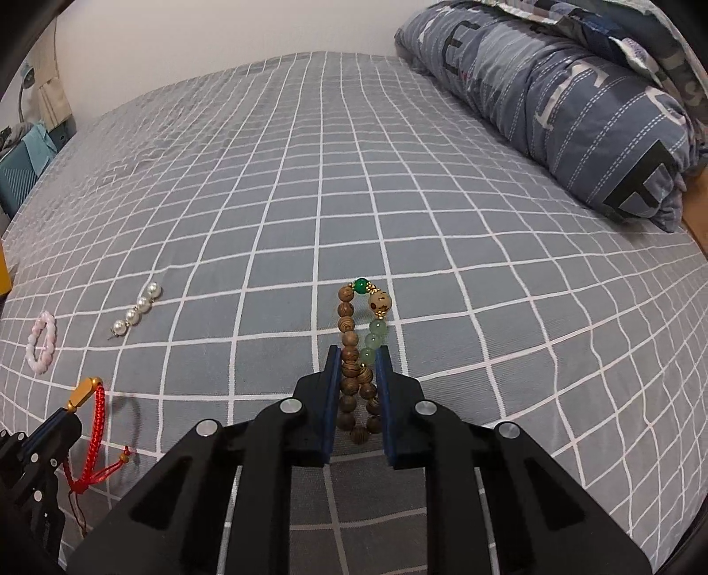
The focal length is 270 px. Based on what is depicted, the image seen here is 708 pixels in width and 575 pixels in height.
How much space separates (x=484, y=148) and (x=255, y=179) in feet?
1.152

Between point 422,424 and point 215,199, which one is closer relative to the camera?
point 422,424

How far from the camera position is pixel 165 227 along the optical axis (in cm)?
22.1

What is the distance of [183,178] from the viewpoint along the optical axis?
0.290m

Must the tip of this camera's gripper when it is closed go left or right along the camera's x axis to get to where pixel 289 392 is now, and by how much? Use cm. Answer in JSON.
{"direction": "left", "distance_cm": 3.9}

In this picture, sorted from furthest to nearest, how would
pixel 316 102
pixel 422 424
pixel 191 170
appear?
pixel 316 102, pixel 191 170, pixel 422 424

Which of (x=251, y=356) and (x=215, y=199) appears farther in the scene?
(x=215, y=199)

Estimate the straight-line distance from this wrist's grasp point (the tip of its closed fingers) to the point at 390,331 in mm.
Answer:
35

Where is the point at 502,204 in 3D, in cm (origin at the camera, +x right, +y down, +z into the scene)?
(15.0, -8.9, 25.4)

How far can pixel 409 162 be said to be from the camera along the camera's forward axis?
30.4cm

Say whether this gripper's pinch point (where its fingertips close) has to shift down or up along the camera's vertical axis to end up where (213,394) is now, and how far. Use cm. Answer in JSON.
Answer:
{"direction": "down", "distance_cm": 2.3}

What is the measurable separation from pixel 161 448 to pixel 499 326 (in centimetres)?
22.1

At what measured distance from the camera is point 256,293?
17.3cm

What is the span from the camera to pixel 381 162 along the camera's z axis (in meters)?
0.303

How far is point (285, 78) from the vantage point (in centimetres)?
55.3

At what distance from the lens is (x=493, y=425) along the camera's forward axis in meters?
0.123

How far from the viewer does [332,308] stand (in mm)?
168

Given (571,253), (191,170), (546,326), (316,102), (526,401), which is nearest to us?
(526,401)

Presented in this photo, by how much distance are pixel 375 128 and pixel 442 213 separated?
0.244 meters

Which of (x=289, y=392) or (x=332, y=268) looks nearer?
(x=289, y=392)

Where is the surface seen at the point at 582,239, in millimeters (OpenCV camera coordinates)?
(239, -52, 221)

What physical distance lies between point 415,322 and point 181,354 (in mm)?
149

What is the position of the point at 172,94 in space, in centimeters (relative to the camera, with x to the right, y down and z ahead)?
(-61.3, -62.7, 54.9)

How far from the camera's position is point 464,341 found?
154 millimetres

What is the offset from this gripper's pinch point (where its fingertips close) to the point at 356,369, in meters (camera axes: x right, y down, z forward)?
(-0.003, -0.002, -0.019)

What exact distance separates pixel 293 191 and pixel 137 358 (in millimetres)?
207

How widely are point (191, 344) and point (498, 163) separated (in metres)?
0.424
